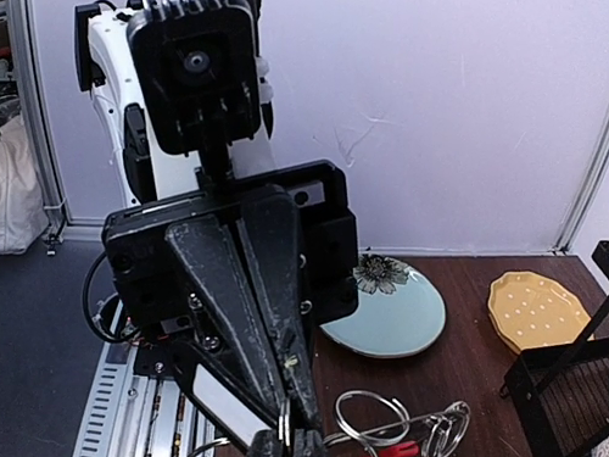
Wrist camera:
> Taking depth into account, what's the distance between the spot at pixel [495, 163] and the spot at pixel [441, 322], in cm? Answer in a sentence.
The spot at pixel [441, 322] lies at a distance from the spot at pixel [495, 163] of about 32 cm.
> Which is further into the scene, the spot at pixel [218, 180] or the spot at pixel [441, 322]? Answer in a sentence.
Given the spot at pixel [218, 180] and the spot at pixel [441, 322], the farther one from the lens is the spot at pixel [441, 322].
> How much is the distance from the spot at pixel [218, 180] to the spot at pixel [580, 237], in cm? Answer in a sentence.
Between the spot at pixel [218, 180] and the spot at pixel [580, 237], the distance is 86 cm.
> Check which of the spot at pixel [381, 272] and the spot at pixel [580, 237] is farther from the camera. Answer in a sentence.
In terms of distance to the camera, between the spot at pixel [381, 272] and the spot at pixel [580, 237] the larger belongs to the spot at pixel [580, 237].
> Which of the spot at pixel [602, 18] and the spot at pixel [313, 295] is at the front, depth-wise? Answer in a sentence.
In the depth comparison of the spot at pixel [602, 18] and the spot at pixel [313, 295], the closer one is the spot at pixel [313, 295].
